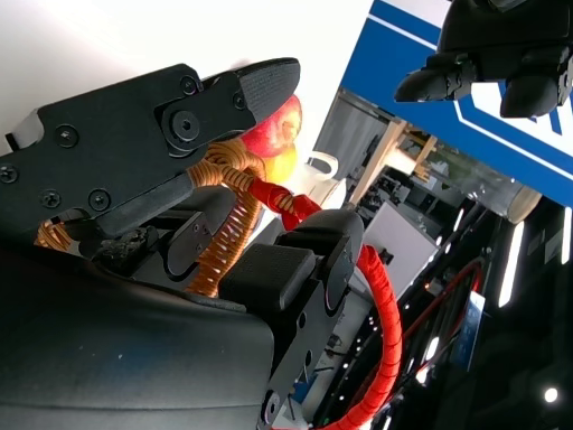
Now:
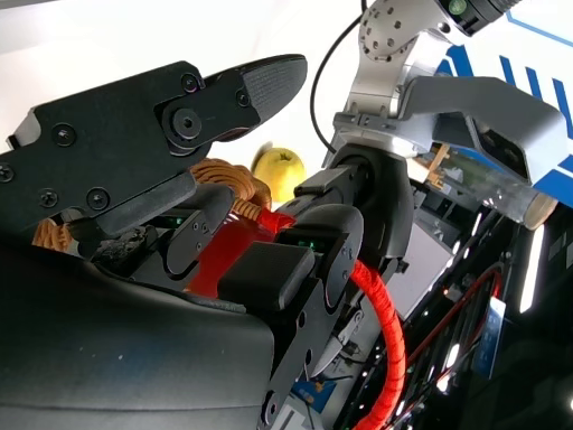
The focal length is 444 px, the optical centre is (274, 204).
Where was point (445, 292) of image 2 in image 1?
[427, 286]
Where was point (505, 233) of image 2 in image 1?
[486, 228]
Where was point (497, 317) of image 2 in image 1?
[476, 311]
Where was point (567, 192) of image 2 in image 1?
[551, 186]
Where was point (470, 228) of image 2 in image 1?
[452, 224]
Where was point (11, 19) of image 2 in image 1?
out of view
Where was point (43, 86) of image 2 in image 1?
[29, 38]
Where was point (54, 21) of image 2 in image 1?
out of view
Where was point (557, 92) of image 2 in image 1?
hidden
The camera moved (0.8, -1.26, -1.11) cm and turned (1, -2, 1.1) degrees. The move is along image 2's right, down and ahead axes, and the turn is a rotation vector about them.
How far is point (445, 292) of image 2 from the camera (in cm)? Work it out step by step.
In image 1: (427, 286)
Lens distortion: small
Without the rotation = (427, 286) rotated by (-1, 2, -1.1) degrees = (447, 292)
Parallax in x = 447 − 445 = 2 px, too small to triangulate
Estimated depth ≈ 596.6 cm
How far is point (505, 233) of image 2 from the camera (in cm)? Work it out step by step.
In image 1: (486, 228)
Lens distortion: small
Without the rotation = (486, 228) rotated by (-1, 2, -1.1) degrees = (506, 232)
Parallax in x = 506 − 505 = 1 px, too small to triangulate
Estimated depth ≈ 594.5 cm
